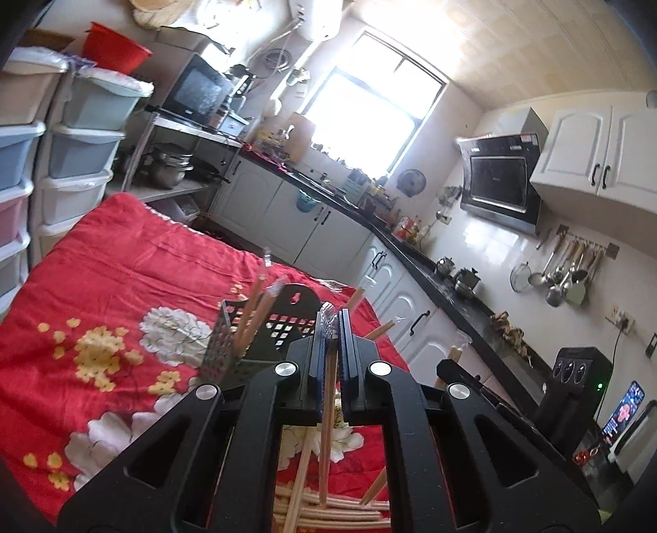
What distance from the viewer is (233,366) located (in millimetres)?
218

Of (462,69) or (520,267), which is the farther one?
(462,69)

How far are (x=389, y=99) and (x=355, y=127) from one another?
1.750ft

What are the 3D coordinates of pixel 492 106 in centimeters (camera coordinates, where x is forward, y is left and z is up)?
(203.0, -189.0, 177.7)

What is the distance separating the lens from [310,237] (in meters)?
2.05

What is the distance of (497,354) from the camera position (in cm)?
54.5

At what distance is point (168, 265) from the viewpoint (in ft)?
1.37

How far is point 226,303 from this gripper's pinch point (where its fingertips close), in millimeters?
176

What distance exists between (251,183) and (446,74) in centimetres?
249.5

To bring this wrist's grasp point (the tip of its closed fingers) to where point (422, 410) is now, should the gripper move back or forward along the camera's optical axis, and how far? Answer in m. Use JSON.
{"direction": "back", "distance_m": 0.072}

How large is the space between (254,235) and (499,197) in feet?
6.21

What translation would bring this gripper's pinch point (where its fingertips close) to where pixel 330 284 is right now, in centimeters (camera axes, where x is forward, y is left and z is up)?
(71.2, -0.9, -4.0)

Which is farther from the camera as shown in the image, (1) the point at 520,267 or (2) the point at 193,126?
(1) the point at 520,267

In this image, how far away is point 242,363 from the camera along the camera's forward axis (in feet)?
0.73

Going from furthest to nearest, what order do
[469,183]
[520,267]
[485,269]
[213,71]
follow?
[469,183] → [485,269] → [520,267] → [213,71]

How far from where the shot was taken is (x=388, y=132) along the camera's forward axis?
93.97 inches

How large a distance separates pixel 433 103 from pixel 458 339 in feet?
8.79

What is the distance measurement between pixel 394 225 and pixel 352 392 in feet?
8.16

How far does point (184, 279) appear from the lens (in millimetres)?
415

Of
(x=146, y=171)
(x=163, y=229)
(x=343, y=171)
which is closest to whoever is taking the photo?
(x=163, y=229)

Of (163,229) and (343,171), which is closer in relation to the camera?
(163,229)

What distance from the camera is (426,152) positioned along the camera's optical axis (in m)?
2.38

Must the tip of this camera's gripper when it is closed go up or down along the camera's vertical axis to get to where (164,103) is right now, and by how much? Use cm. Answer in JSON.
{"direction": "up", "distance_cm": 62.7}

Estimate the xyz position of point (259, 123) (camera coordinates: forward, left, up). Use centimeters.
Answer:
(205.2, 63.8, 128.9)

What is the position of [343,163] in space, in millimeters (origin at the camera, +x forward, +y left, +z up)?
(2401, -160, 980)

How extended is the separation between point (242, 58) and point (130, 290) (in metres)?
1.96

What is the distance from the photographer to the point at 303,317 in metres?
0.33
